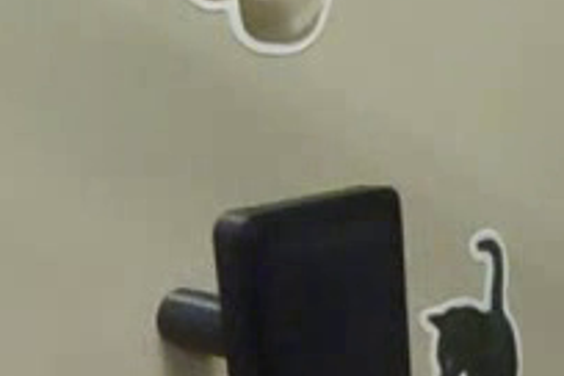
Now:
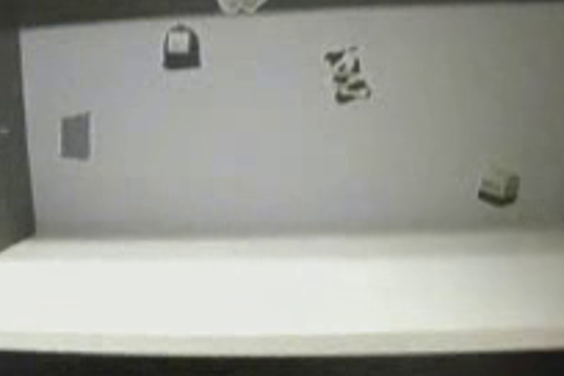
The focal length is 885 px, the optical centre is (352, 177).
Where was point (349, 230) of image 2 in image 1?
out of view
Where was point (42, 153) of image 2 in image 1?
hidden
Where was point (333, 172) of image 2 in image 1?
hidden
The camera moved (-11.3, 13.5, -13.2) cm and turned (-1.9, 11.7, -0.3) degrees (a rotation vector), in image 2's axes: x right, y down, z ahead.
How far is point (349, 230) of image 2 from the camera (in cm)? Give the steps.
Same point in image 1: out of view, so can't triangulate
Depth ~ 74.2 cm
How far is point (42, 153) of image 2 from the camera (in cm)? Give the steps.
Same point in image 1: hidden, so can't triangulate
Depth ~ 75.6 cm
